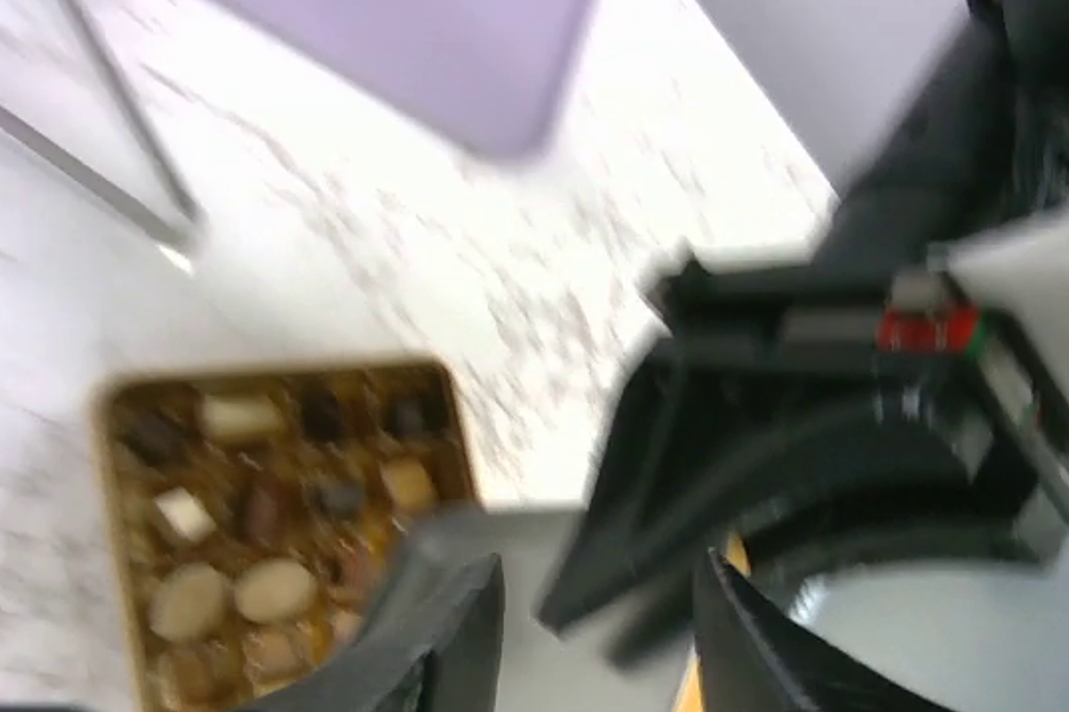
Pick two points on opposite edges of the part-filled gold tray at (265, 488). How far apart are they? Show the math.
True span ~ 15.4 cm
Edge pixels: (116, 559), (418, 515)
Apparent span = sqrt((418 - 116)**2 + (559 - 515)**2) = 305 px
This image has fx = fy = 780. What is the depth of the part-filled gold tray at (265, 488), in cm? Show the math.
Depth = focal length * true span / apparent span = 780 * 15.4 / 305 = 39.4 cm
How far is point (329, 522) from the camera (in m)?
0.43
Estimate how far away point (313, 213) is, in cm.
49.1
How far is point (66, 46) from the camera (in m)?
0.44
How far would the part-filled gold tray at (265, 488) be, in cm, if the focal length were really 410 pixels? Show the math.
Depth = focal length * true span / apparent span = 410 * 15.4 / 305 = 20.7 cm
